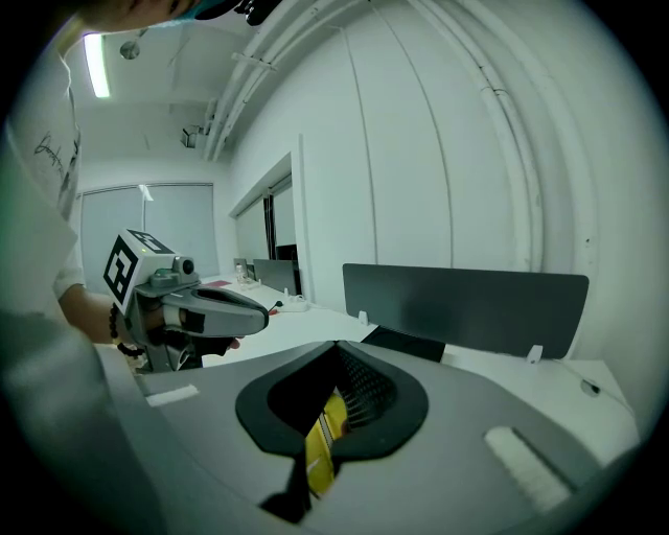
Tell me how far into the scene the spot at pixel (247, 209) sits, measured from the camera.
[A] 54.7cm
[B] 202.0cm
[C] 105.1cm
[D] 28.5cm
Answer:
B
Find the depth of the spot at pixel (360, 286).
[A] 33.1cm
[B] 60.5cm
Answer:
B
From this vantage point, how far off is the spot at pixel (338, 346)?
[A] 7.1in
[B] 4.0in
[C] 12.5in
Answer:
B
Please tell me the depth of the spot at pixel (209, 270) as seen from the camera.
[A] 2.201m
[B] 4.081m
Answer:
A
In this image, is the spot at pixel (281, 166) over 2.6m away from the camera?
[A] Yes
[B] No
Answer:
B
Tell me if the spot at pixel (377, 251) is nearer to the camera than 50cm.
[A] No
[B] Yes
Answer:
A
